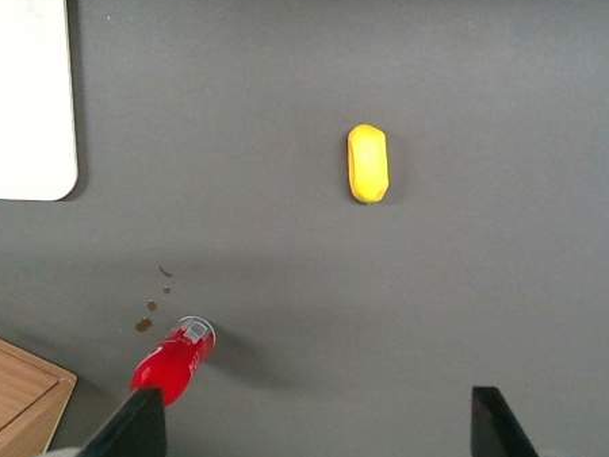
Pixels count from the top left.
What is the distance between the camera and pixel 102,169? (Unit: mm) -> 610
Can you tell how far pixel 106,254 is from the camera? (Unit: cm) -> 63.3
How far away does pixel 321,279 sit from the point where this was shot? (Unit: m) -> 0.613
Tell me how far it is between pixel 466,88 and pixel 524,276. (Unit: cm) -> 22.6
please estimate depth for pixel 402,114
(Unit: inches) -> 22.1
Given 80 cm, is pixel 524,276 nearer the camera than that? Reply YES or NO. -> YES.
